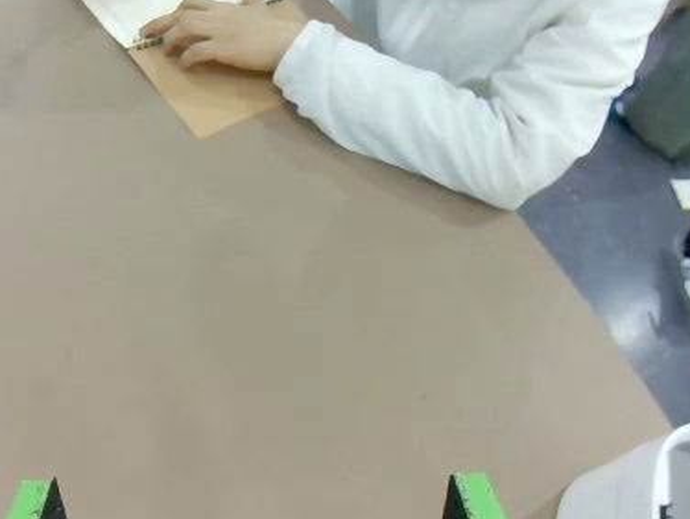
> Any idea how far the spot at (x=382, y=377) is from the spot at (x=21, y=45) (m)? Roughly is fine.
0.50 metres
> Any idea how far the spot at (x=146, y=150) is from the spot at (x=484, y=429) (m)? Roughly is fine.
0.39 metres
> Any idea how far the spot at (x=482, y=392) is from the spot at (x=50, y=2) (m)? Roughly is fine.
0.61 metres
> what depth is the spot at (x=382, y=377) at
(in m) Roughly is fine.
0.54 metres
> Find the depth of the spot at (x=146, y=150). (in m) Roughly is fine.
0.60 metres
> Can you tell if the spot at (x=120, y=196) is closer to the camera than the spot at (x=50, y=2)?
Yes
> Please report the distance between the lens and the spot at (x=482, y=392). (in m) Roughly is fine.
0.55 metres
